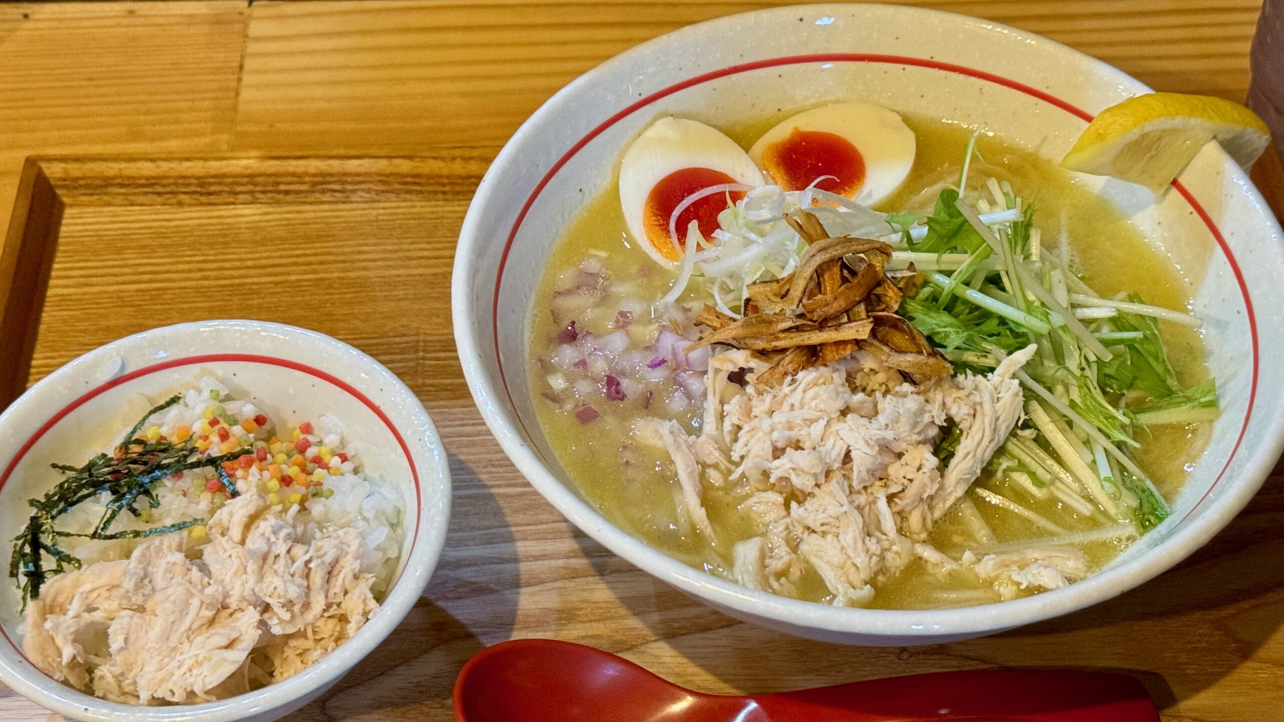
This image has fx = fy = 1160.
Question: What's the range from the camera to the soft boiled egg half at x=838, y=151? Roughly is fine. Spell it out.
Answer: three hundred sixty-four millimetres

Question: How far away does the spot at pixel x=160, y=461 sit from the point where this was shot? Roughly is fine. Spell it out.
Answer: three hundred five millimetres

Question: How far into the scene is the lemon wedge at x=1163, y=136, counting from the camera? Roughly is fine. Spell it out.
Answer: three hundred fifteen millimetres

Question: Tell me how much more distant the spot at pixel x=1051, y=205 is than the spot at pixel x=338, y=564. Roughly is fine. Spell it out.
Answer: seventy-four millimetres

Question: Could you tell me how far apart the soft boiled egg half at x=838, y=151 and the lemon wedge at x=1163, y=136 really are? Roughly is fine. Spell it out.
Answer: ninety-three millimetres

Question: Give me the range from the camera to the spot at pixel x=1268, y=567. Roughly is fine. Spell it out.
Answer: three hundred ten millimetres

